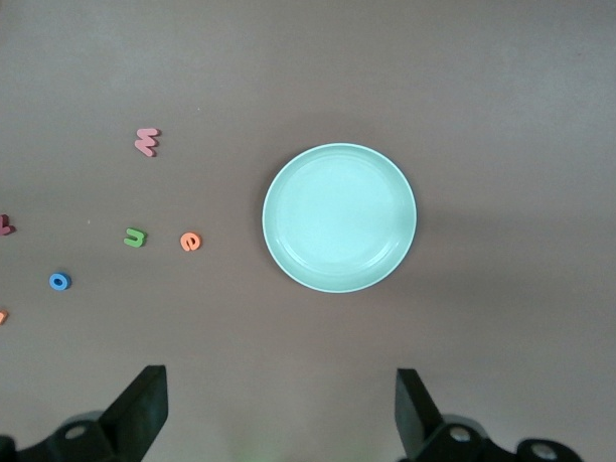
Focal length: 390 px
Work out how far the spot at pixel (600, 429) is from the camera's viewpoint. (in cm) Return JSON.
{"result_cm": 63}

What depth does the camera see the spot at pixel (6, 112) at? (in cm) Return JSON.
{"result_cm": 49}

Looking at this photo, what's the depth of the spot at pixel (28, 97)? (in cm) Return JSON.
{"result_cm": 48}

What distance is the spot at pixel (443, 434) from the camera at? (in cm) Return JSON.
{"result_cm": 10}

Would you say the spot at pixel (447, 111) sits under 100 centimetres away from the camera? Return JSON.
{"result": true}

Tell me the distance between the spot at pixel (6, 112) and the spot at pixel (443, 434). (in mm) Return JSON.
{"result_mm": 601}

